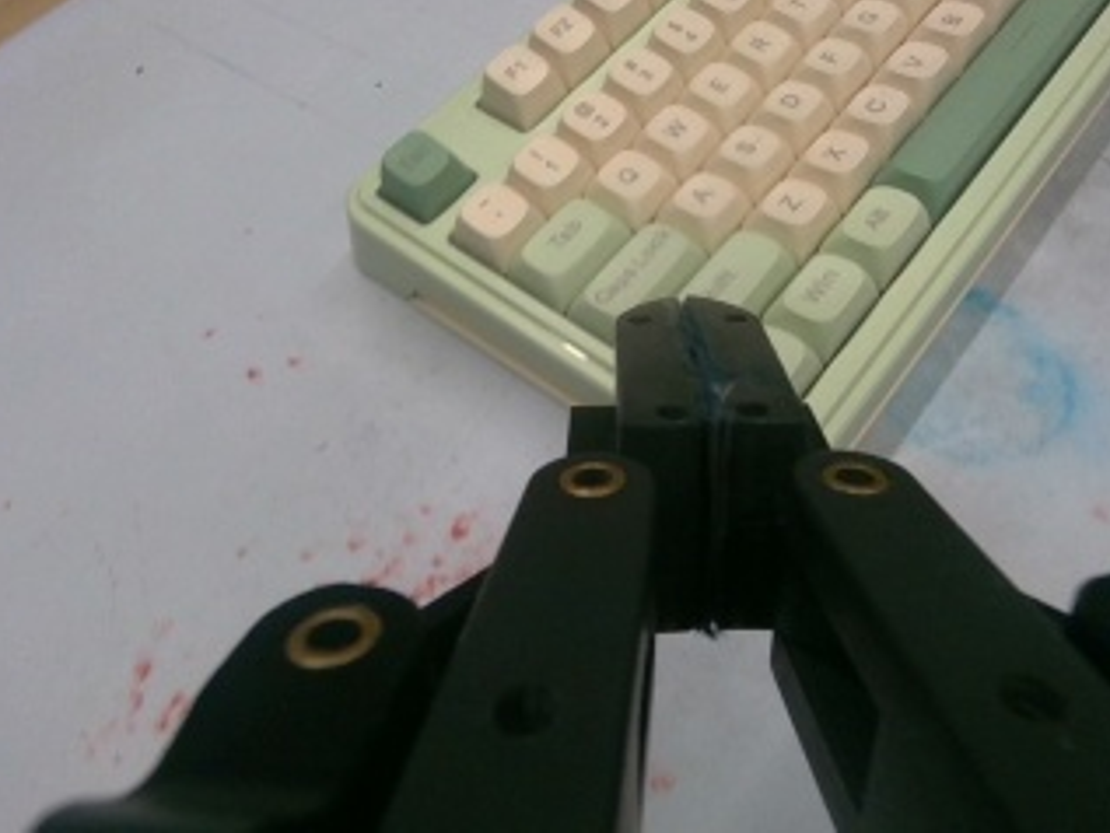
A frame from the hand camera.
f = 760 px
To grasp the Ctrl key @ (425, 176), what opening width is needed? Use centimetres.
Around 1.9 cm
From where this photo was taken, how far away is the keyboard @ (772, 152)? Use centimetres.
Around 18.5 cm
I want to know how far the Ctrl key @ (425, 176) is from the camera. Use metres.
Around 0.188 m
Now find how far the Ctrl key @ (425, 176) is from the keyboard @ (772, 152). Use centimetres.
Around 8.6 cm
